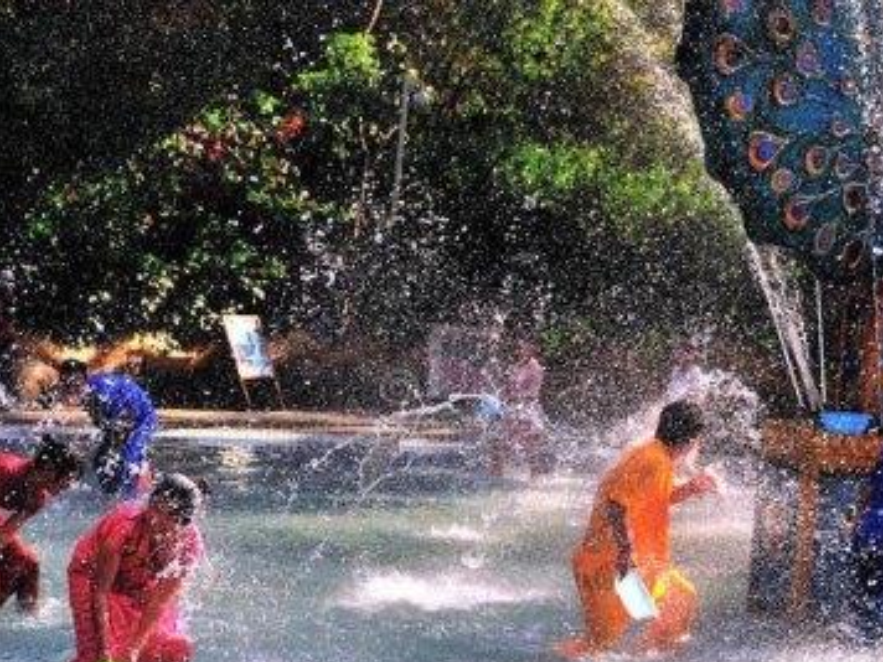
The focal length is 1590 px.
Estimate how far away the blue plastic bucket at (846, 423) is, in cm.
744.5
